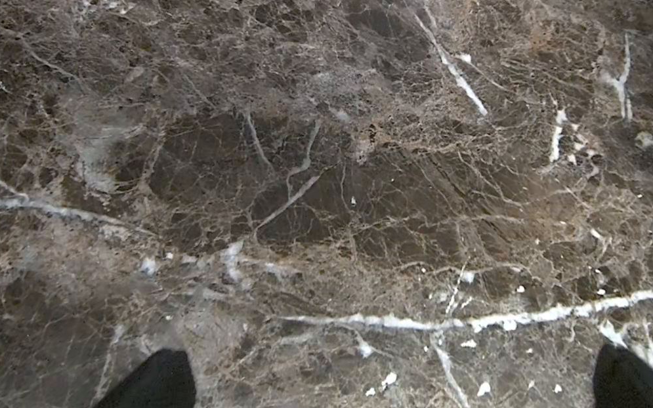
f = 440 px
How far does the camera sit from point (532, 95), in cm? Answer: 29.0 cm
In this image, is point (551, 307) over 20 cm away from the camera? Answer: Yes
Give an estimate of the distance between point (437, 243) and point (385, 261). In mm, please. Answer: 34 mm
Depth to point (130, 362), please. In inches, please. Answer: 10.1 in
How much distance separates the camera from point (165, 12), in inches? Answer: 11.3 in
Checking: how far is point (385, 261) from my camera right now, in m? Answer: 0.269 m
